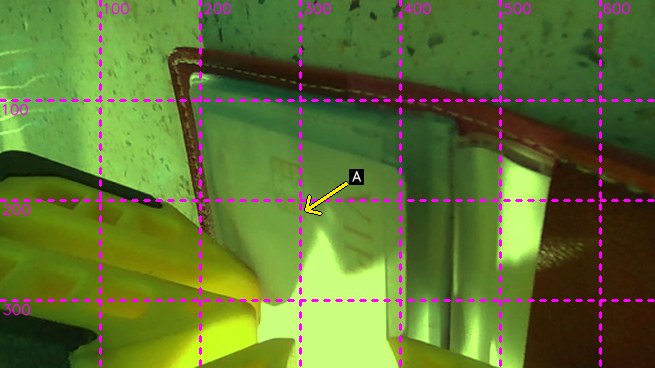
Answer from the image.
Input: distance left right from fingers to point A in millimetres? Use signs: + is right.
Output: -7
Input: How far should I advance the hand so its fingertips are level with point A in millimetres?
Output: 15
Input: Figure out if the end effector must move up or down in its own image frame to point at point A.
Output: up
